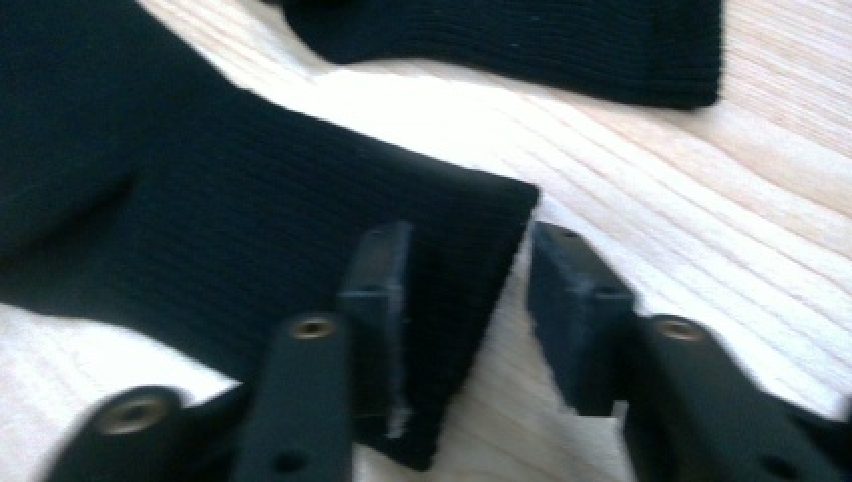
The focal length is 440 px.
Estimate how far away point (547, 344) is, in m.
0.083
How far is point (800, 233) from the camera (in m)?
0.115
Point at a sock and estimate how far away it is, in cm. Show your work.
Pixel: (625, 51)
Opposite edges: (318, 54), (720, 54)
Size in the image = 720 − 318 = 402 px
True size ≈ 12.8 cm
Distance = focal length × true size ÷ size in the image = 440 × 12.8 ÷ 402 = 14.0 cm
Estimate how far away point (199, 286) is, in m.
0.096
